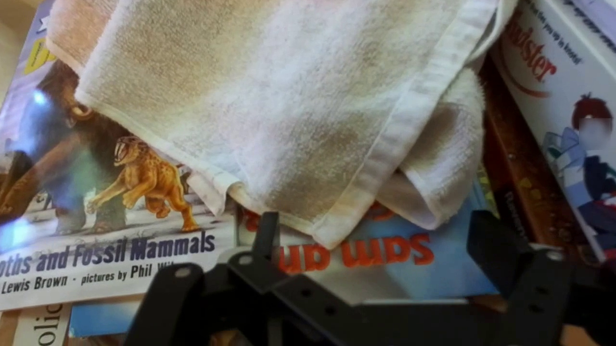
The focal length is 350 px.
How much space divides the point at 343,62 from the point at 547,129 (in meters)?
0.118

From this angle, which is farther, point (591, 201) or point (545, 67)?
point (545, 67)

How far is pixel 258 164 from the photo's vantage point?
0.518 ft

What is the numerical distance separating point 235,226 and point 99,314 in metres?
0.066

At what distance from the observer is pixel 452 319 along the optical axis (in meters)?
0.090

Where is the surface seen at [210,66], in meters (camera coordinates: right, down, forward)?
(-0.053, -0.058, 0.187)

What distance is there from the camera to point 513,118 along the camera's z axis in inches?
8.58

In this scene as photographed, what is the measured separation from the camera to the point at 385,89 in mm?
157

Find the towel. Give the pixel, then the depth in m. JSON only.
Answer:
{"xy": [269, 105], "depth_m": 0.166}

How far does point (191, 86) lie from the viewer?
0.186 meters

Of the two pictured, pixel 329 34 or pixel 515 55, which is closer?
pixel 329 34

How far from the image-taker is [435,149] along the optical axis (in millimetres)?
157

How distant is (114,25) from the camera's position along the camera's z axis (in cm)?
17.4

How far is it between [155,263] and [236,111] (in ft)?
0.259

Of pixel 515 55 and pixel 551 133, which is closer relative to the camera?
pixel 551 133

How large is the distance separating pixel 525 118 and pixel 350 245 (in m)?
0.130

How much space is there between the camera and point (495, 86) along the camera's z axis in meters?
0.230

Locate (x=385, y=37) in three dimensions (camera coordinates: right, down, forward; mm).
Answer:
(35, -64, 164)
